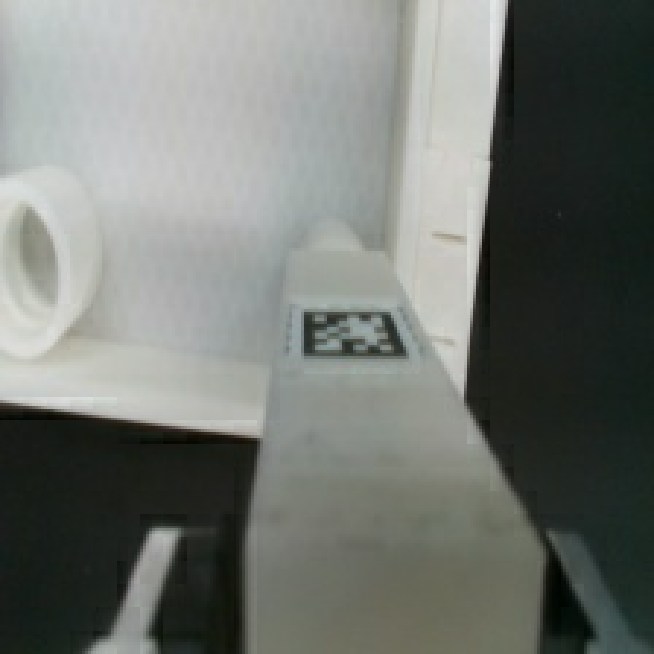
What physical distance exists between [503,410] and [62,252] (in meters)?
0.169

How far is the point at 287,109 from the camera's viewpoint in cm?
17.0

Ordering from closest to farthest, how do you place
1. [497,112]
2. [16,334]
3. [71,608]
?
1. [16,334]
2. [497,112]
3. [71,608]

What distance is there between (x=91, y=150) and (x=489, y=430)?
0.168m

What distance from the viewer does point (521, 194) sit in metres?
0.182

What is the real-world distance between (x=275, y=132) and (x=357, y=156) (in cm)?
3.1

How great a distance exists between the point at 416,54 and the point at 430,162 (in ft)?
0.064

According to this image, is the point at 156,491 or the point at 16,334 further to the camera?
the point at 156,491

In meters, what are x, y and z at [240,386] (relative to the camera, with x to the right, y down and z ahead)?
(-0.033, 0.013, 0.167)

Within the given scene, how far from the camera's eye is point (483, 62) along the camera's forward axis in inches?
5.70

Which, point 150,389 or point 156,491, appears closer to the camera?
point 150,389

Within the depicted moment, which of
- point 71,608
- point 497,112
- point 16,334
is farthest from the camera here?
point 71,608

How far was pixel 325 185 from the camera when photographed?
17.4 cm

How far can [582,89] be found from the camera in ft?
0.581

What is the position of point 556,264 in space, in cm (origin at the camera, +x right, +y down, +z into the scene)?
(9.1, -1.3, 18.7)

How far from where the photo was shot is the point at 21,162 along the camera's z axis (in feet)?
0.549

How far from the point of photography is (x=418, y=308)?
0.157 metres

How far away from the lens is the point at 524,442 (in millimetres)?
198

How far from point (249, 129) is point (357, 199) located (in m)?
0.043

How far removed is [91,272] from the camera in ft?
0.541

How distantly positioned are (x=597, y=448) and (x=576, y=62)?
0.302 ft

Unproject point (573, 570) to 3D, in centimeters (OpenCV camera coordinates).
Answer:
(4.7, 2.7, 8.9)
